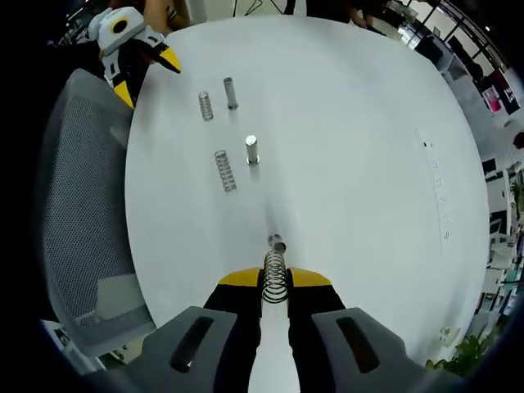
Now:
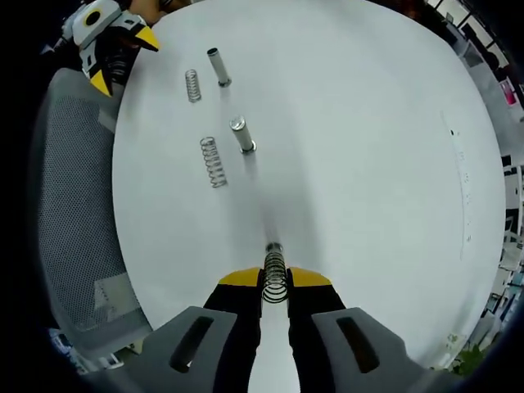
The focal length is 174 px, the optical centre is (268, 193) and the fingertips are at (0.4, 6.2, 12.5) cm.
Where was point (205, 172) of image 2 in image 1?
[218, 179]
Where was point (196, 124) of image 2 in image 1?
[208, 140]
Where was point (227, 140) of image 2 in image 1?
[236, 153]
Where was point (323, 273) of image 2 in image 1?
[321, 273]
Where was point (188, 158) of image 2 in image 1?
[200, 168]
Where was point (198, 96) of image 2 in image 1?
[210, 115]
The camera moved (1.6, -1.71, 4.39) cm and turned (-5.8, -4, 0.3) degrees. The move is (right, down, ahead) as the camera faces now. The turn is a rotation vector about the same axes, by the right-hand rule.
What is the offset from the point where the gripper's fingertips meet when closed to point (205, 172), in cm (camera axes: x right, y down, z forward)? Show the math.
Match in image 1: (218, 179)
Lens distortion: small
Without the rotation = (218, 179) rotated by (5.8, 4, -0.3) degrees = (230, 162)
Parallax in x = 230 - 205 = 25 px
Pixels from centre = 230 - 268 = -38 px
Depth = (focal length * move right - pixels from centre * move ahead) / parallax = (174 * 1.6 - (-38) * 4.39) / 25 = (278.4 - (-166.82)) / 25 = 445.22 / 25 = 17.8 cm
Right of the camera ≈ -6.8 cm
Down from the camera ≈ -2.2 cm
Offset = (right, down, depth) - fingertips = (-6.8, -2.2, 17.8) - (0.4, 6.2, 12.5) = (-7.2, -8.4, 5.3) cm
If I closed now, would that point be between the fingertips? no
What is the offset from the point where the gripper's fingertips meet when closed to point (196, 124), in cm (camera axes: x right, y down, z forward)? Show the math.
Match in image 1: (208, 140)
Lens distortion: too large to triangulate
Estimated depth ≈ 17.5 cm
Right of the camera ≈ -8.3 cm
Down from the camera ≈ -7.9 cm
Offset = (right, down, depth) - fingertips = (-8.3, -7.9, 17.5) - (0.4, 6.2, 12.5) = (-8.7, -14.1, 5.0) cm
If I closed now, would that point be between the fingertips? no
